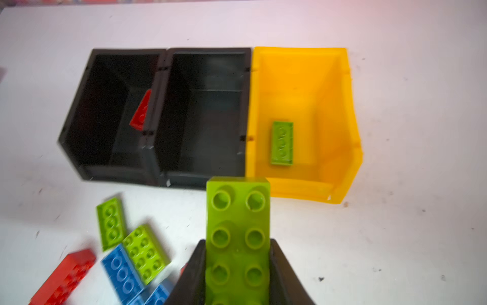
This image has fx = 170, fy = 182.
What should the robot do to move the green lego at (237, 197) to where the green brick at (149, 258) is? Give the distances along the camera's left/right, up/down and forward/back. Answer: left: 11.1 centimeters, down: 11.1 centimeters, forward: 14.2 centimeters
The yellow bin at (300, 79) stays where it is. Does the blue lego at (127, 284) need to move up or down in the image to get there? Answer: up
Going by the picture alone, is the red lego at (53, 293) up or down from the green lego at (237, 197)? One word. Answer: down
